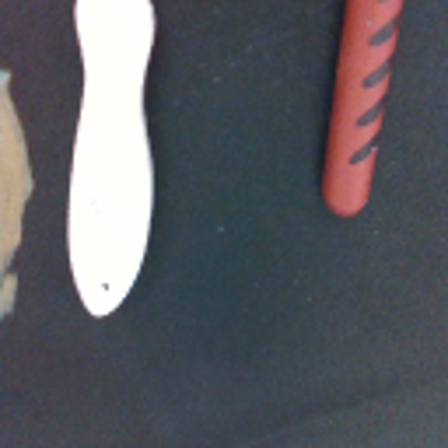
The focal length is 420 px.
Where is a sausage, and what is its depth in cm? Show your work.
Location: (362, 106)
Edge pixels: (335, 103), (383, 110)
Span in pixels = √((383 − 335)² + (110 − 103)²) = 49 px
Actual span ≈ 2.0 cm
Depth = focal length × actual span / span in pixels = 420 × 2.0 / 49 = 17.1 cm
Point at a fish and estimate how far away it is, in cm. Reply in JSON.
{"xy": [113, 148], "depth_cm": 18.4}
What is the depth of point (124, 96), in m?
0.177
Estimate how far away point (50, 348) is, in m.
0.246
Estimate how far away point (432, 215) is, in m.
0.208
